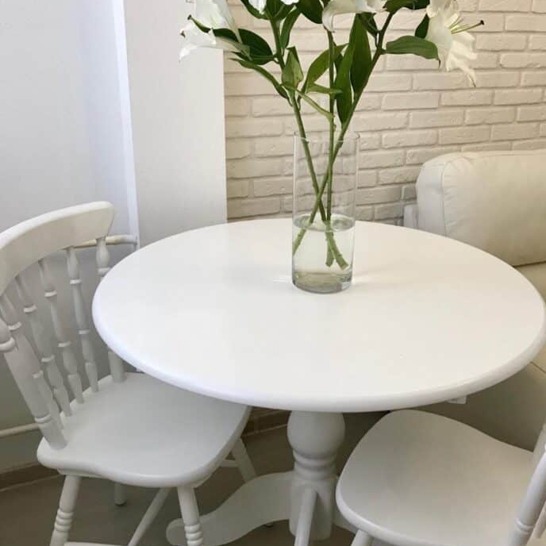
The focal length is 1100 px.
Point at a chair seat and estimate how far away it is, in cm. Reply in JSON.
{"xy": [442, 492], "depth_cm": 192.5}
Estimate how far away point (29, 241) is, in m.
2.052
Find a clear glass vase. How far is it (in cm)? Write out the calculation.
Position in the image: (324, 212)
Edge pixels: (321, 293), (326, 132)
Apparent span = sqrt((326 - 321)**2 + (293 - 132)**2) = 161 px
True span ~ 29.1 cm
Depth = focal length * true span / apparent span = 1100 * 29.1 / 161 = 198.8 cm
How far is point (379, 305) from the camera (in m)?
1.985
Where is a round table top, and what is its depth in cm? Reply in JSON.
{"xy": [320, 339], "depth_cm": 185.7}
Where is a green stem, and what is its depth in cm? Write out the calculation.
Position in the image: (310, 168)
Edge pixels: (269, 14), (330, 263)
Apparent span = sqrt((330 - 269)**2 + (263 - 14)**2) = 256 px
True span ~ 46.0 cm
Depth = focal length * true span / apparent span = 1100 * 46.0 / 256 = 197.7 cm
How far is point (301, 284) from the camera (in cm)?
203.8
